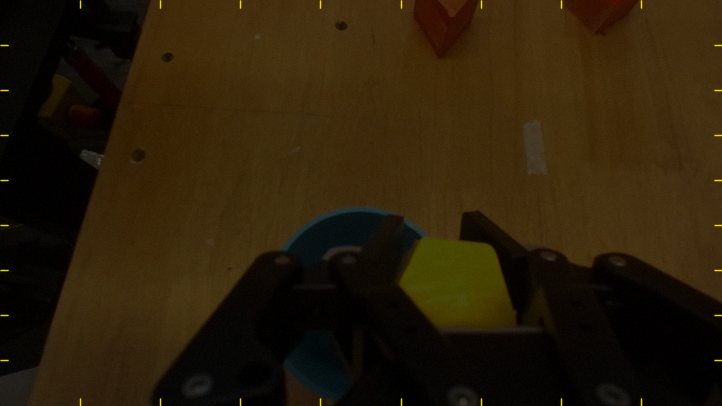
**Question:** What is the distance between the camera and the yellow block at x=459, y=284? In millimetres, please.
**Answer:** 127 millimeters

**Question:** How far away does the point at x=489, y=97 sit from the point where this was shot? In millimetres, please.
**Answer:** 300 millimeters

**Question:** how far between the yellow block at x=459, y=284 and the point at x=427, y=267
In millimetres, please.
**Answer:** 11 millimeters

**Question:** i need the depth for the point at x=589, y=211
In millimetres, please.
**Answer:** 271 millimeters

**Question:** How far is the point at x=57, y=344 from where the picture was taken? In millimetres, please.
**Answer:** 242 millimeters

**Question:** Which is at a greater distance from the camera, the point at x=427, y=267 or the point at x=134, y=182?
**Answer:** the point at x=134, y=182

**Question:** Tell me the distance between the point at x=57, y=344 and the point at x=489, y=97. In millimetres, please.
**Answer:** 319 millimeters

